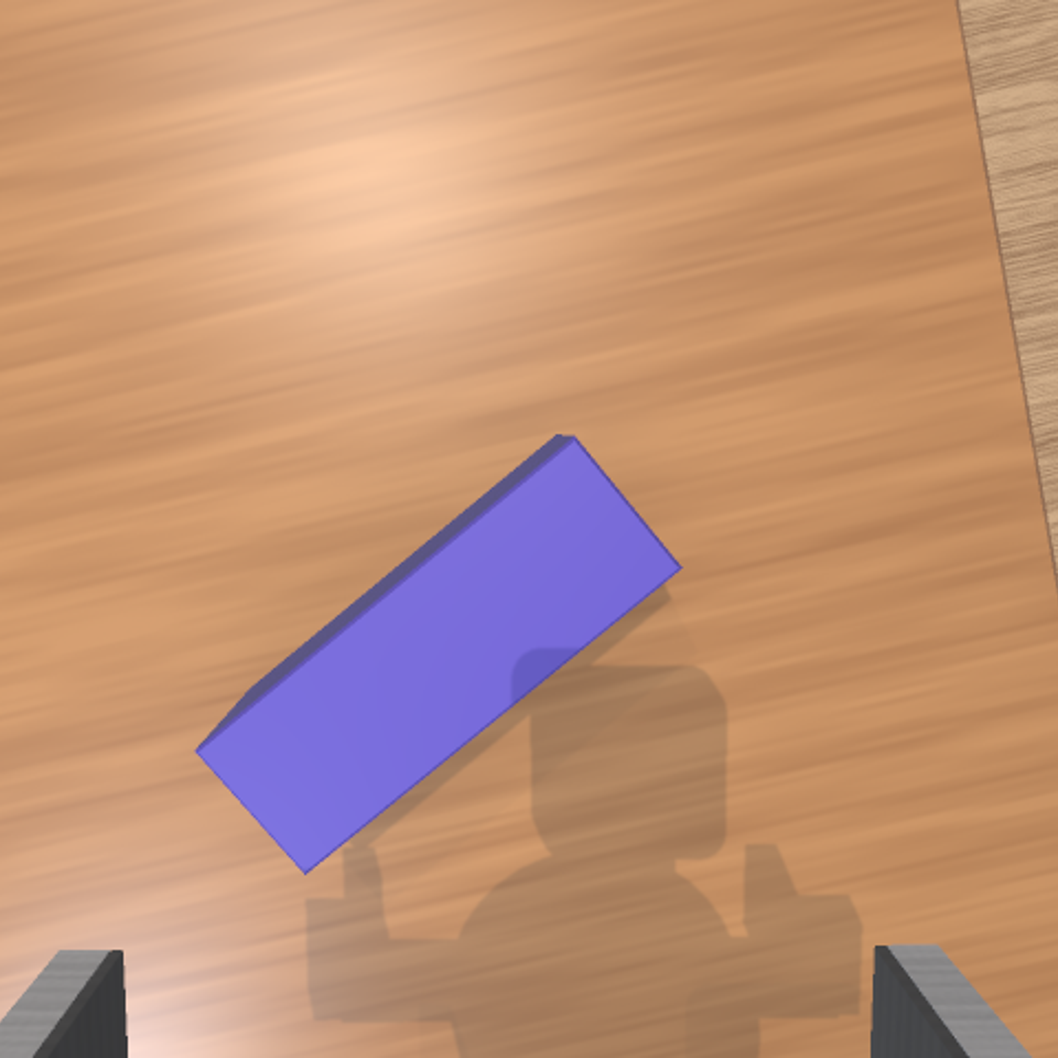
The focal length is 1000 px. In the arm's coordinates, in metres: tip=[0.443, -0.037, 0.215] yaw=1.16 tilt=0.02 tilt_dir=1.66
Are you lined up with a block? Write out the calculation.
Block: pixel (437, 651)
Going straight down, the gripper lands at: (490, 698)
Offset right in the picture: about -0.011 m
Offset up in the picture: about 0.023 m
Picture right, in the arm's axes = (cos(yaw), sin(yaw)) = (cos(1.16), sin(1.16)) = (0.399, 0.917)
Picture up, in the arm's axes = (-sin(yaw), cos(yaw)) = (-0.917, 0.399)
Move = offset right * picture right + offset up * picture up = -0.011 * (0.399, 0.917) + 0.023 * (-0.917, 0.399) = (-0.025, -0.001) m
New position = tip + move = (0.443, -0.037) + (-0.025, -0.001) = (0.418, -0.038) m
Distance to move = sqrt((-0.025)^2 + (-0.001)^2) = 0.025 m
Lined up (within 0.02 m)? 0.025 >= 0.02, so no
